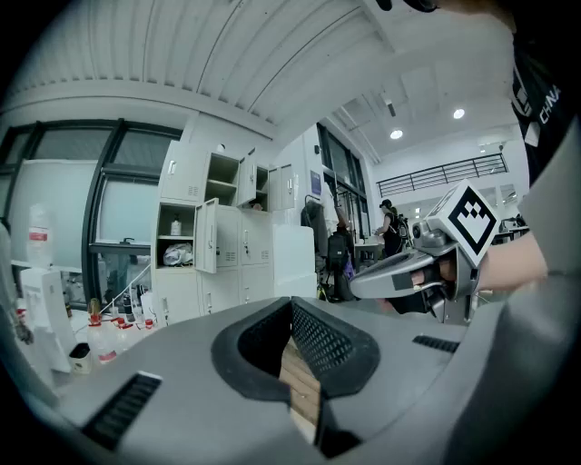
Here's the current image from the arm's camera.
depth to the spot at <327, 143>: 367.1 cm
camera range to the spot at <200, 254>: 78.8 cm
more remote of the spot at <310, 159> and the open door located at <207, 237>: the spot at <310, 159>
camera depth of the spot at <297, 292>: 126.4 cm
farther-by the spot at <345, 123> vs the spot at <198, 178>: 314.0 cm
